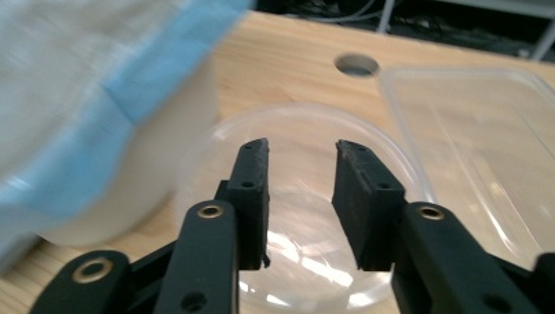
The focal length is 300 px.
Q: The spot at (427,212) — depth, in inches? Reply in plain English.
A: From the viewpoint of this photo, the spot at (427,212) is 3 inches away.
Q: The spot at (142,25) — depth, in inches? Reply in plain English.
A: From the viewpoint of this photo, the spot at (142,25) is 5 inches away.
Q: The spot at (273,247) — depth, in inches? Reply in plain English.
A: From the viewpoint of this photo, the spot at (273,247) is 8 inches away.
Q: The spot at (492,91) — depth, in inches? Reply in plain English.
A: From the viewpoint of this photo, the spot at (492,91) is 12 inches away.
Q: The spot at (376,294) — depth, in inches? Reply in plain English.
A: From the viewpoint of this photo, the spot at (376,294) is 7 inches away.
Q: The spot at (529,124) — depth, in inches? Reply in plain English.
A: From the viewpoint of this photo, the spot at (529,124) is 11 inches away.
